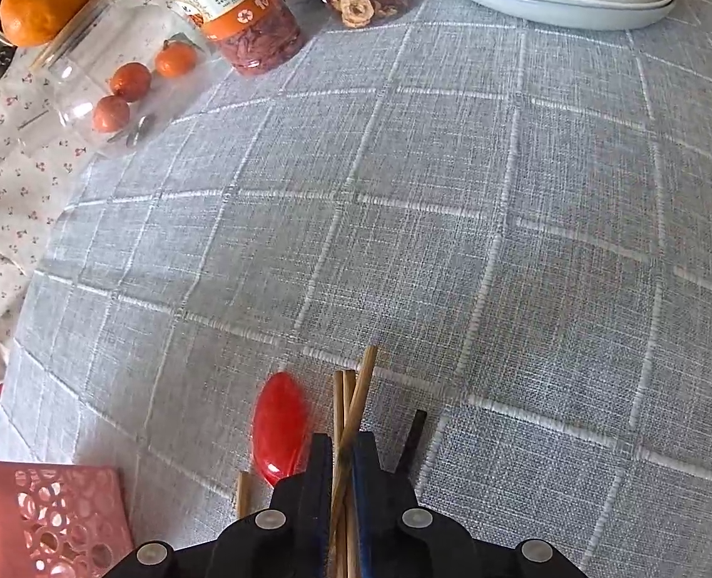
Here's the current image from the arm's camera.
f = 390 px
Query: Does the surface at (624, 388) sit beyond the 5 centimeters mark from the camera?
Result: yes
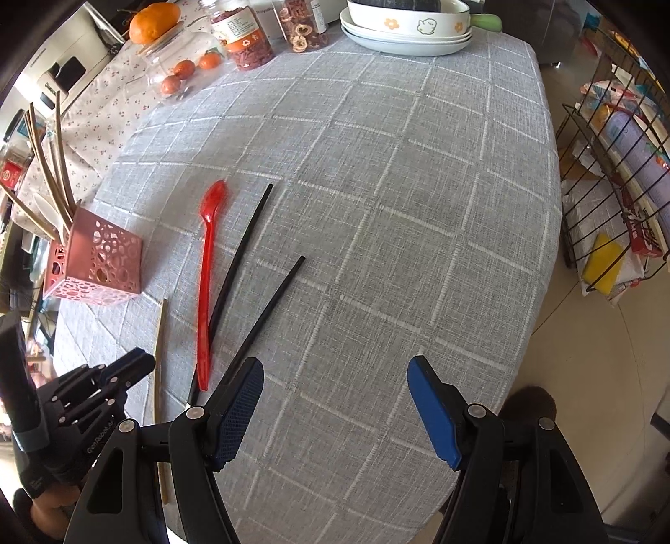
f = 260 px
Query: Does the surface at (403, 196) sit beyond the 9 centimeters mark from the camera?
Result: yes
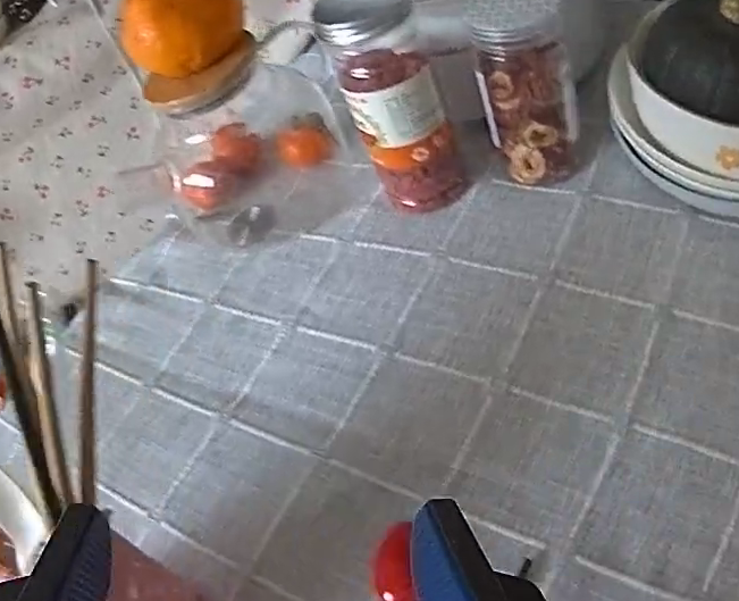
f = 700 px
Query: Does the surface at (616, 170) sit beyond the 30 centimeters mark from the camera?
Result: yes
